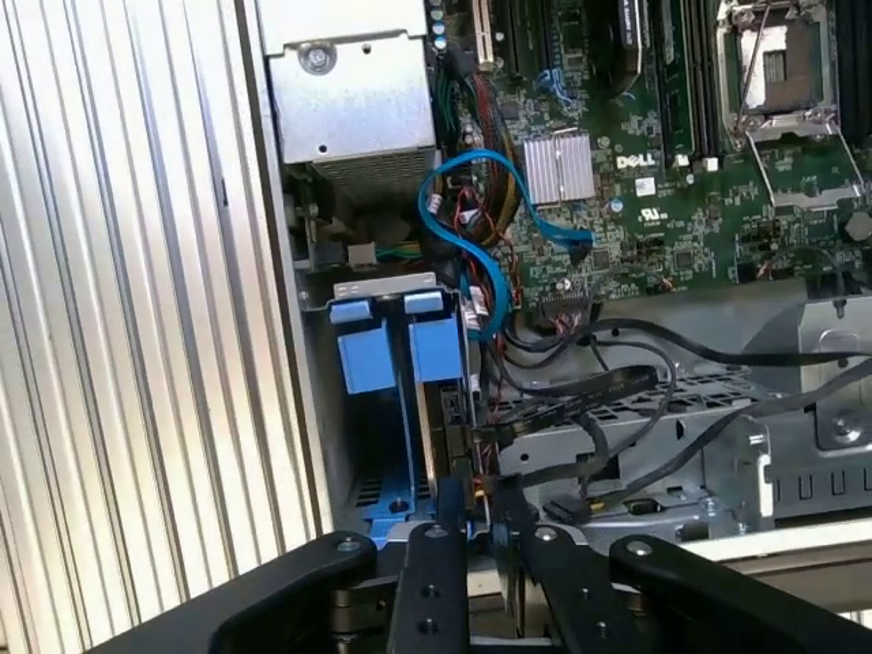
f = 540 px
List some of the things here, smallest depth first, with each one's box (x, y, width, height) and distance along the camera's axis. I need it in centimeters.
1. ribbed metal panel: [313, 150, 120, 56], 27.3 cm
2. black cable: [520, 414, 90, 74], 30.4 cm
3. black cable: [576, 317, 296, 51], 31.8 cm
4. black cable: [598, 341, 81, 117], 32.1 cm
5. silver heatsink: [523, 134, 72, 70], 36.1 cm
6. metal cpu socket: [718, 0, 117, 121], 36.5 cm
7. black cable: [503, 312, 69, 41], 37.4 cm
8. green motherboard: [488, 0, 384, 307], 37.4 cm
9. ribbed metal panel: [0, 0, 313, 654], 39.2 cm

